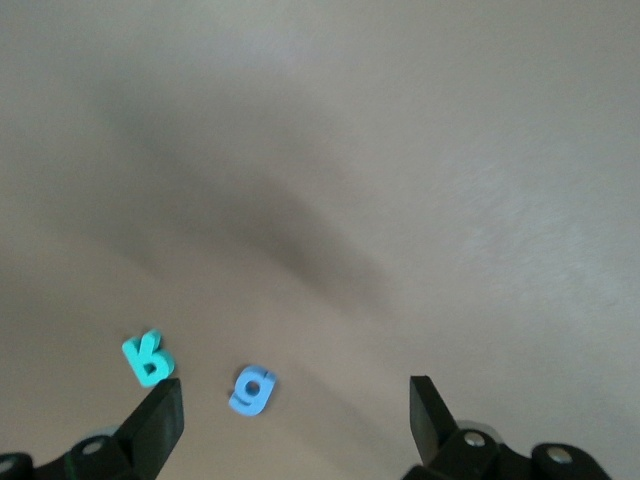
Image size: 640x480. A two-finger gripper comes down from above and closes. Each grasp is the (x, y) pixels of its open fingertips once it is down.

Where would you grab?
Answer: [[222, 377], [284, 403]]

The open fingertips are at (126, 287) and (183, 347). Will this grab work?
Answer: No

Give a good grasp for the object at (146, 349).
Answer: [[123, 367], [180, 343]]

